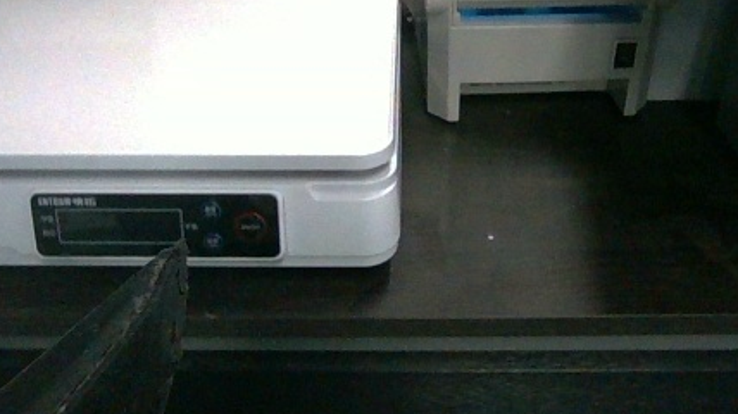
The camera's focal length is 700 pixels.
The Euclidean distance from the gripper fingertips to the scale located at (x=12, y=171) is three hundred thirty millimetres.
